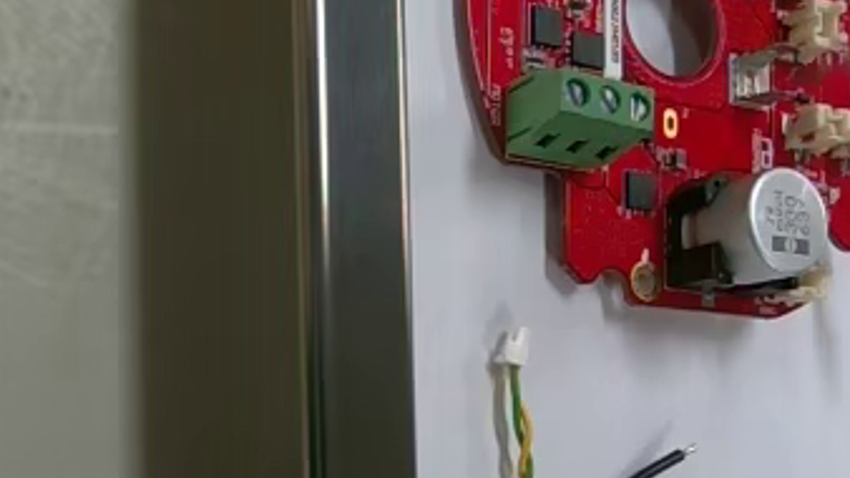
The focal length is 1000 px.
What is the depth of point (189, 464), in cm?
11.9
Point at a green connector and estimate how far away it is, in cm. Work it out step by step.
Position in the image: (551, 114)
Endpoints: (506, 118), (652, 118)
Size in pixels = 652 - 506 = 146 px
Physical size ~ 2.1 cm
Distance = focal length * physical size / size in pixels = 1000 * 2.1 / 146 = 14.4 cm
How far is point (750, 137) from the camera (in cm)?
17.1
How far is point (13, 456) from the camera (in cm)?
10.8
